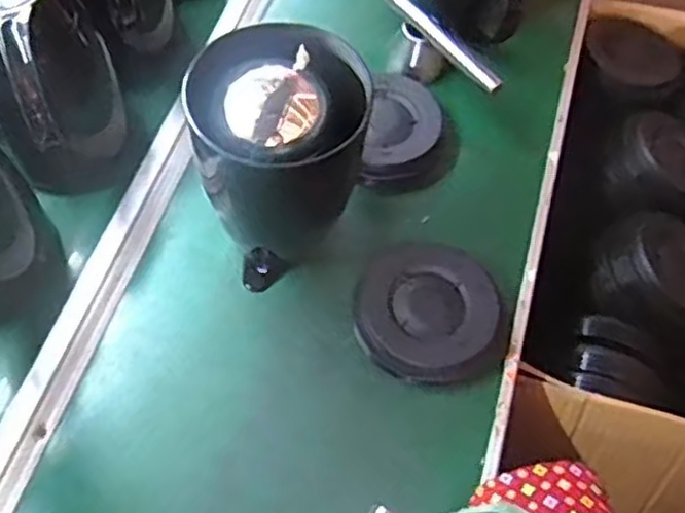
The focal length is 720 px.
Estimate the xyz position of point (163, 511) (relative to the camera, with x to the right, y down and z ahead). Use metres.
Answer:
(-0.135, 0.191, 0.533)

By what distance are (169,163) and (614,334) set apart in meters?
0.44

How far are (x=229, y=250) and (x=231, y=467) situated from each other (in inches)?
7.53

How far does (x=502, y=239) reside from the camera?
2.179 ft

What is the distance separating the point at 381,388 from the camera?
0.58 metres

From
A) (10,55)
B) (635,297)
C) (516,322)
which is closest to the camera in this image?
(10,55)

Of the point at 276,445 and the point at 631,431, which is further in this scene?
the point at 631,431

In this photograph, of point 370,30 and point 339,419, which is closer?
point 339,419

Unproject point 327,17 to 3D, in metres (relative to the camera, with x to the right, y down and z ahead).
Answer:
(-0.018, -0.265, 0.788)

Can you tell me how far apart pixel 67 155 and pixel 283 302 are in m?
0.23

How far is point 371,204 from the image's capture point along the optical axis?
665 millimetres

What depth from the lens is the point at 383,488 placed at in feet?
1.79

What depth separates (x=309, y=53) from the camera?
0.52 meters

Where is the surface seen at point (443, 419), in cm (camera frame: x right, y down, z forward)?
(7.7, 12.7, 57.1)

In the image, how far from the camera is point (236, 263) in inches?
25.00

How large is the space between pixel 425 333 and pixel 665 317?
25.2 cm

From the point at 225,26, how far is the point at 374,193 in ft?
0.93

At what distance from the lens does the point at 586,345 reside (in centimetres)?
68.4

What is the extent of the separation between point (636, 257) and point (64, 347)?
0.52 metres

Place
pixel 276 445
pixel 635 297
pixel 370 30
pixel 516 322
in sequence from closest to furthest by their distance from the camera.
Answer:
pixel 276 445 < pixel 516 322 < pixel 635 297 < pixel 370 30

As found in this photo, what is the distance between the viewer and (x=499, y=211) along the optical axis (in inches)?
26.83

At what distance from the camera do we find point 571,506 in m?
0.47
